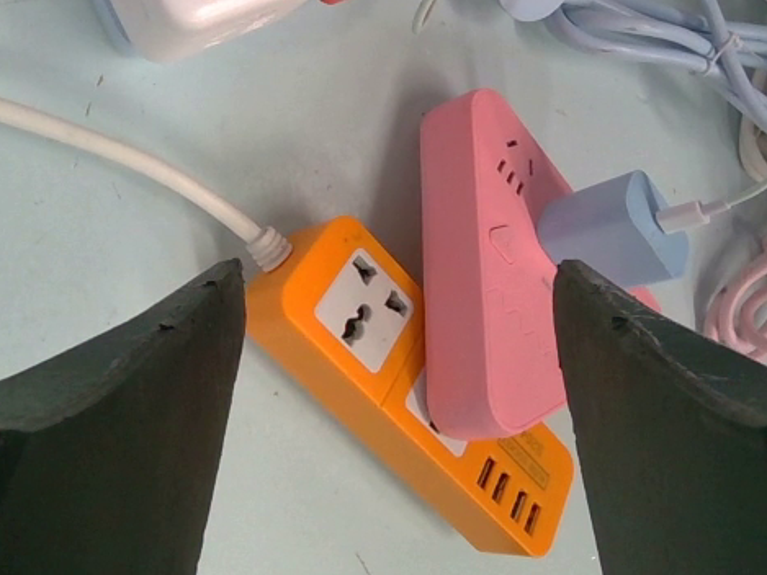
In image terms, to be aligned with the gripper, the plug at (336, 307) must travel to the right.
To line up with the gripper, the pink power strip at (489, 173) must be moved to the left in this image.
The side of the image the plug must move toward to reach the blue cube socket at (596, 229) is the right.
